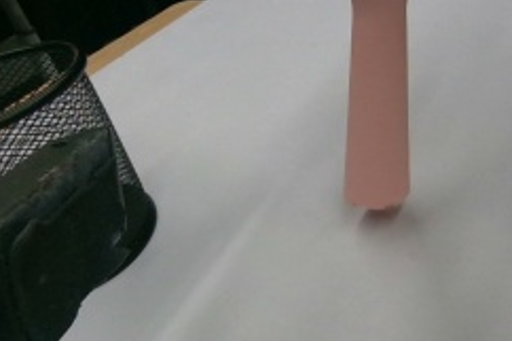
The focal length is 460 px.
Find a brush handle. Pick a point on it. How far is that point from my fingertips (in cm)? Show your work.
Where the fingertips would meet: at (332, 177), depth: about 11.2 cm
Brush handle: at (377, 153), depth: about 18.6 cm
Ahead = object depth - fingertip depth = 18.6 - 11.2 = 7.4 cm
Right of the fingertips: about 2.5 cm
Down from the fingertips: about -0.8 cm
Distance = sqrt(ahead^2 + right^2 + down^2) = sqrt(7.4^2 + 2.5^2 + (-0.8)^2) = 7.9 cm
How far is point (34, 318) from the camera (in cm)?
6.8
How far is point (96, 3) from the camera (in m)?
2.02
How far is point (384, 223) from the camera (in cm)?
22.7
